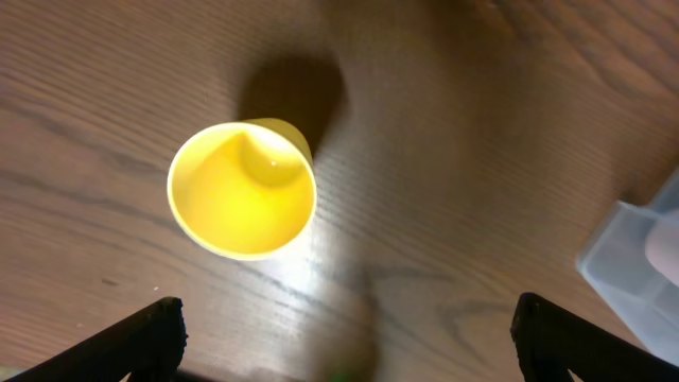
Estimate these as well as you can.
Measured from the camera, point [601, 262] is 28.6 centimeters away.
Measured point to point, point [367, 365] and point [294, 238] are 20.3 centimeters apart.
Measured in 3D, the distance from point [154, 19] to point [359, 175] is 17.6 centimeters.
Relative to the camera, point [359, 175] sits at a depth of 26.3 centimeters.
